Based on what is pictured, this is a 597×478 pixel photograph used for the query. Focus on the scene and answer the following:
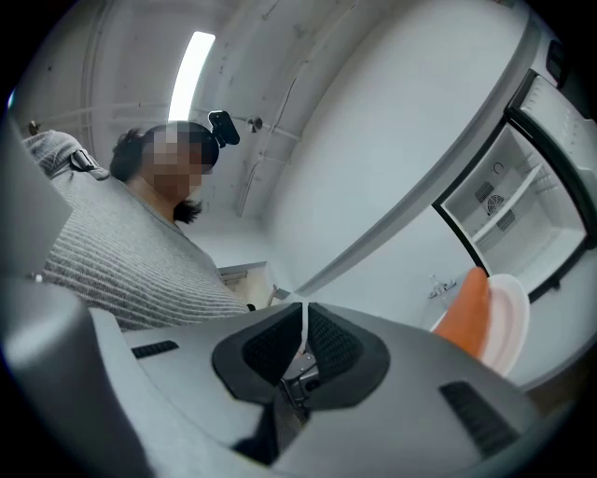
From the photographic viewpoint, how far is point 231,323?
0.220 feet

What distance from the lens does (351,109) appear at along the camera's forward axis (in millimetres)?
1088

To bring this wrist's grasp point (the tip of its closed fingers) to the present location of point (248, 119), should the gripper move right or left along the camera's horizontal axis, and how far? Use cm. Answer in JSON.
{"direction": "left", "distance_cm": 52.5}

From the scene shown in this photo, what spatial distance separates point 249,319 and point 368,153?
1.402 metres

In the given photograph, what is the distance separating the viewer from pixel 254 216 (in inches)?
97.48

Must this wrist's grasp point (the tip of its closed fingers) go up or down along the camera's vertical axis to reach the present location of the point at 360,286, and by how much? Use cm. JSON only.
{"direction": "down", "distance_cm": 48.7}

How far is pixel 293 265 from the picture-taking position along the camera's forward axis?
2008mm

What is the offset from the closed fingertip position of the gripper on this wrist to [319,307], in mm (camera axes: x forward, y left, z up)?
(-12, -21, 1)

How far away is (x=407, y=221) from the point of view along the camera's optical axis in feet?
3.366

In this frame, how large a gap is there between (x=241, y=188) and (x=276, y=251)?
1.195 meters

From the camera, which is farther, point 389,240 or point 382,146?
point 389,240

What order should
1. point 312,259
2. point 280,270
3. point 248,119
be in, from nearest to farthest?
point 248,119, point 312,259, point 280,270

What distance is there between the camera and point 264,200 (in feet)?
7.559

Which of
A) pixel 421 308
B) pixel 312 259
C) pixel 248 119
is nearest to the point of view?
pixel 421 308

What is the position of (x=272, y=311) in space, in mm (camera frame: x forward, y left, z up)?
(87, 19, -51)

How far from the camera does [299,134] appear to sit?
1614 millimetres

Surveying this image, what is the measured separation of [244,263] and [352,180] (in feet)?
5.551

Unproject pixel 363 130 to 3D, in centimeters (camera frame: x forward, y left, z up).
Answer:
(105.3, -57.6, 96.6)

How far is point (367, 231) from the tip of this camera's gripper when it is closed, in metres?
1.219

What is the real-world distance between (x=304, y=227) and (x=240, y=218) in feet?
4.240

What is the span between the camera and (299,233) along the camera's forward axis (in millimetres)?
1843

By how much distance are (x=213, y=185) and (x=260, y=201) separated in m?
0.793

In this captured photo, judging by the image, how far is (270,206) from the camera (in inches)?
92.04

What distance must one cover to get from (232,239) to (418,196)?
230.4cm

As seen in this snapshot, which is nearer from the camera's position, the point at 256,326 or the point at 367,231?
the point at 256,326

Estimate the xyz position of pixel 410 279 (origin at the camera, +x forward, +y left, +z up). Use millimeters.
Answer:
(1002, -950, -382)

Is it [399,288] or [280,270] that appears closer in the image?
[399,288]
